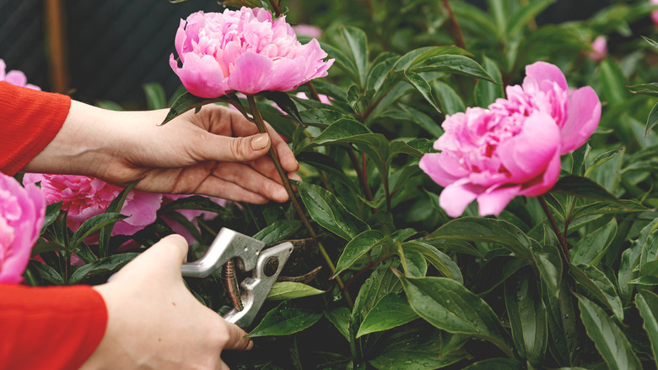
Could you estimate how far the open peony bloom near (512,143) is from the camera? Tell me briefly.
45 centimeters, roughly.
What's the grasp width for the metal spring on shears near (232,285)? Tell me briefly.
My estimate is 1 centimeter.
Please, the length of the open peony bloom near (512,143)? Tell me briefly.
My estimate is 12 centimeters.
Could you figure out which of the flower stem near (294,198) and the green leaf near (455,309) is farther away? Tell me briefly.
The flower stem, I'd say.
